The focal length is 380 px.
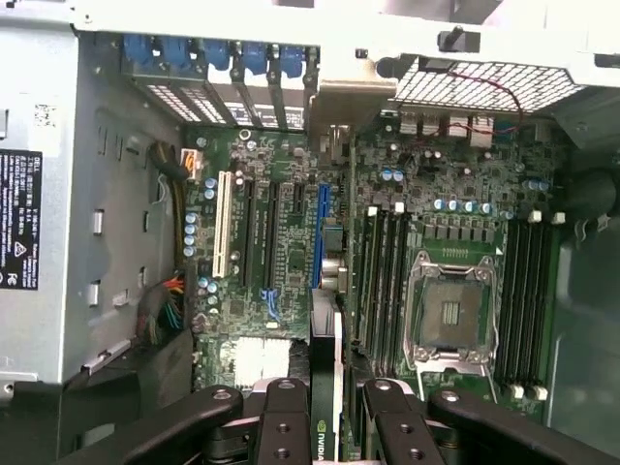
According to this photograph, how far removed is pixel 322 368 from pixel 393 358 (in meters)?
0.215

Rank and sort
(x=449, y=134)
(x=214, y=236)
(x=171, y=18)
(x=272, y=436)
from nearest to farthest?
(x=272, y=436) → (x=171, y=18) → (x=449, y=134) → (x=214, y=236)

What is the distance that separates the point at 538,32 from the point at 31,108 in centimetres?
23.3

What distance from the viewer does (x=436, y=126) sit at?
305 millimetres

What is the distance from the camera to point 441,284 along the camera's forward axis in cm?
32.4

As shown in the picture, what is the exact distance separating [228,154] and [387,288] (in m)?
0.176

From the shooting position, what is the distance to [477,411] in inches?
3.62

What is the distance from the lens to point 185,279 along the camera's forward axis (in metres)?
0.299

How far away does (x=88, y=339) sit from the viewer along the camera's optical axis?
199 mm

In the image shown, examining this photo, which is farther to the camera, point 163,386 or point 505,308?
point 505,308

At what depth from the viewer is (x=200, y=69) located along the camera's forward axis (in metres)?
0.209

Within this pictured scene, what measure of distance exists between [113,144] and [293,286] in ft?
0.571

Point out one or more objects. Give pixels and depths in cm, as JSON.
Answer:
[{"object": "empty CPU socket", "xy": [449, 315], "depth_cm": 32.7}, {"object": "gpu", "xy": [328, 388], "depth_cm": 12.8}]

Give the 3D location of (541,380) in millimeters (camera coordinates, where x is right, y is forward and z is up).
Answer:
(200, 325, -124)

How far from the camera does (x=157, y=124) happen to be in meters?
0.268

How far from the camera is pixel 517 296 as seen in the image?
32.3cm

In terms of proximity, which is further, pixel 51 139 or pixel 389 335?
pixel 389 335

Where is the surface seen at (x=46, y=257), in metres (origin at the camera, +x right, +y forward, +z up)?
(-0.122, 0.175, -0.009)
